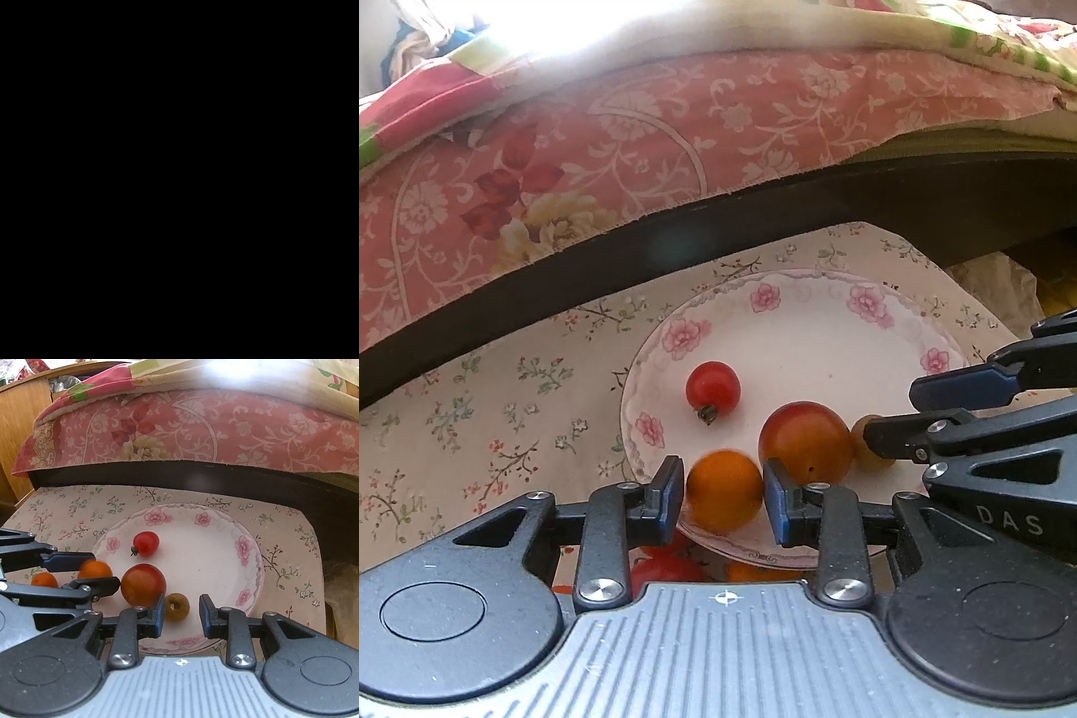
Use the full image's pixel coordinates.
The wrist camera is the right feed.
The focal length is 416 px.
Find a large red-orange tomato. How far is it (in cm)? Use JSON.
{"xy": [805, 444], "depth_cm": 17.1}
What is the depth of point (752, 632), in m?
0.047
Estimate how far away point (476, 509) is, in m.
0.205
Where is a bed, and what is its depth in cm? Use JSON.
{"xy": [616, 163], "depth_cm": 26.2}
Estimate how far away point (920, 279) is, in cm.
29.0
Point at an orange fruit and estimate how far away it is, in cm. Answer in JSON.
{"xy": [725, 480], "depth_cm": 13.8}
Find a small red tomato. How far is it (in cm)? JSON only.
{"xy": [713, 388], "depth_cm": 21.6}
